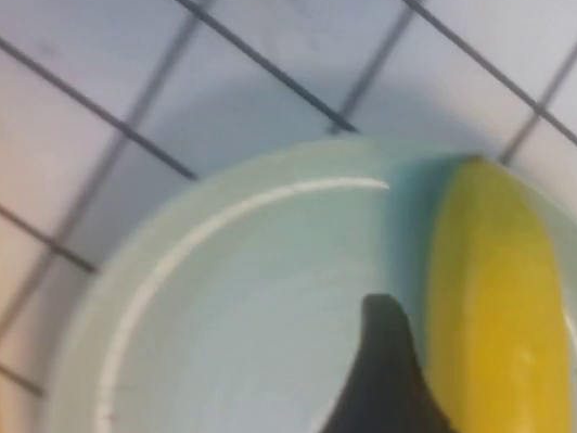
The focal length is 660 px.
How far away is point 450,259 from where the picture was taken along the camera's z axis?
0.602 ft

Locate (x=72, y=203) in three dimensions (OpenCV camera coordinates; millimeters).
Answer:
(-62, -4, 189)

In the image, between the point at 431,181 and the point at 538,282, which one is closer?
the point at 538,282

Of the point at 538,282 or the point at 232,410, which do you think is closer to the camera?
the point at 538,282

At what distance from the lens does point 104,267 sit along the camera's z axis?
0.614 ft

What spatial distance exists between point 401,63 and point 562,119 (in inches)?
2.12

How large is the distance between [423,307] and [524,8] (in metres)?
0.094

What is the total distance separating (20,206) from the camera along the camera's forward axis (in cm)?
18.8

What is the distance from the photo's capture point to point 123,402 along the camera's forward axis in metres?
0.191

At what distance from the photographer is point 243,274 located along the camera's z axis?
0.195 metres

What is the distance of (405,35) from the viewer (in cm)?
19.4

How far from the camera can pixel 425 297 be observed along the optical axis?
198 mm

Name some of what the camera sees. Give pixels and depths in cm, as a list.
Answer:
- plate [230, 308]: 19.3 cm

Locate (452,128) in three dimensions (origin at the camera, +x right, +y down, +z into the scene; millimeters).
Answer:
(50, -27, 201)

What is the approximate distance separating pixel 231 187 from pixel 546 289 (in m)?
0.091

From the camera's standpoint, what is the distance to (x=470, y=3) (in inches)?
7.68

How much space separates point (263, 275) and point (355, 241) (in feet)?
0.097
